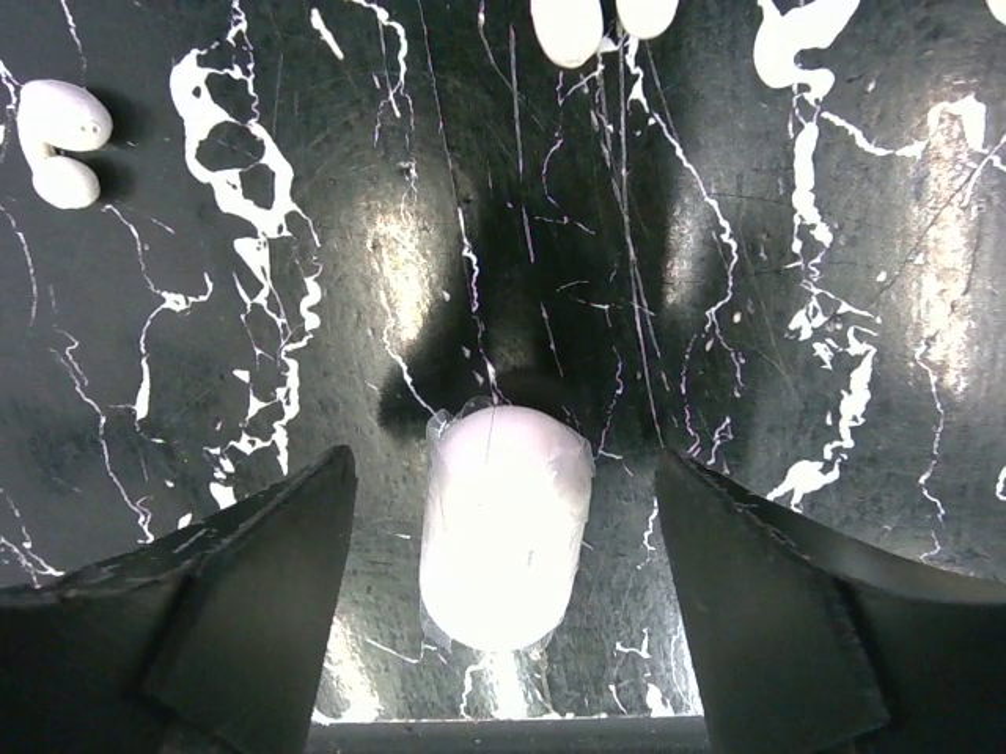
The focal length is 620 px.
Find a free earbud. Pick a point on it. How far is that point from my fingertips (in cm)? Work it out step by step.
Where the fingertips would meet: pixel (501, 464), depth ≈ 14.9 cm
Free earbud: pixel (60, 117), depth ≈ 13.7 cm
Ahead = object depth − fingertip depth = 13.7 − 14.9 = -1.2 cm
Right of the fingertips ≈ -9.9 cm
Down from the fingertips ≈ -7.9 cm
Straight-line distance = √(ahead² + right² + down²) = √((-1.2)² + (-9.9)² + (-7.9)²) = 12.7 cm
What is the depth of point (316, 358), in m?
0.162
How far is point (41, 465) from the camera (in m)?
0.186
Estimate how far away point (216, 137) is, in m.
0.145
